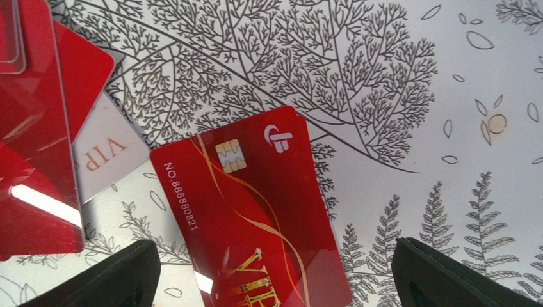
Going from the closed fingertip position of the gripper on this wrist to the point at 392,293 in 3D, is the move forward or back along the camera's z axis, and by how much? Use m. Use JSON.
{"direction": "forward", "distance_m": 0.021}

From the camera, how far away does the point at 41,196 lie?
0.315 ft

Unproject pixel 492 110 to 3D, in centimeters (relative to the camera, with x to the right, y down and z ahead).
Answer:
(8.3, -1.7, 10.3)

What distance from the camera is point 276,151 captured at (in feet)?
0.330

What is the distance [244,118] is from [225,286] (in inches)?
2.65

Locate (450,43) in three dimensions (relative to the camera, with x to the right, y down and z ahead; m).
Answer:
(0.064, -0.040, 0.097)

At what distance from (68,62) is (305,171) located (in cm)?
8.8

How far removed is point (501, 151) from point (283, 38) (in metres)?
0.095

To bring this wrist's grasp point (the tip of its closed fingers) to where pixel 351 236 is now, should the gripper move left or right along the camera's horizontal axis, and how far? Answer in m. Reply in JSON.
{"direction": "right", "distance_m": 0.030}

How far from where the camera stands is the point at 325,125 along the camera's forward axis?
0.100 meters

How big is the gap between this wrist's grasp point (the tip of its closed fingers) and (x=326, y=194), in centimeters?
2.9

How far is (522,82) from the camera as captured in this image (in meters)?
0.102

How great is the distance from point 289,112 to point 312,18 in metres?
0.033

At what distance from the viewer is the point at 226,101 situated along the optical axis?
96 mm

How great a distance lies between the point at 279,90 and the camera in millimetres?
97

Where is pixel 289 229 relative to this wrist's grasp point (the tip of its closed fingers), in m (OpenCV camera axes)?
(0.005, -0.005, 0.011)

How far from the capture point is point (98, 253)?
0.104 meters

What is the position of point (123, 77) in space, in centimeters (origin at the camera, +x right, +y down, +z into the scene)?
(-5.1, -2.7, 9.3)

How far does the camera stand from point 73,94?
91 mm

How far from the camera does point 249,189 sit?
10.2 cm

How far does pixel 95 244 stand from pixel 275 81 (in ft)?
0.298

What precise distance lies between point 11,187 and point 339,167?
0.382ft
